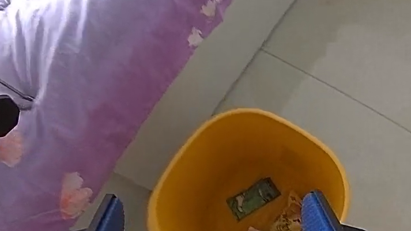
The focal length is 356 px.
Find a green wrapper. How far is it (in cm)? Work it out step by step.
Position in the image: (253, 197)
Edges: (231, 211), (275, 185)
Apparent size = sqrt((275 - 231)**2 + (211 - 185)**2) = 51 px
Real size ~ 9.1 cm
Distance = focal length * real size / apparent size = 356 * 9.1 / 51 = 63.5 cm
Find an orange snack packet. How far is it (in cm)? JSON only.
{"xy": [286, 223], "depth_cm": 55.0}
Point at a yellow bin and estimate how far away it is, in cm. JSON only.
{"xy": [177, 179], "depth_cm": 44.2}
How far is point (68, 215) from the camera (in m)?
0.425
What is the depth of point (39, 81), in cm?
39.8
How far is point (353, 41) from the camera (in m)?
0.855
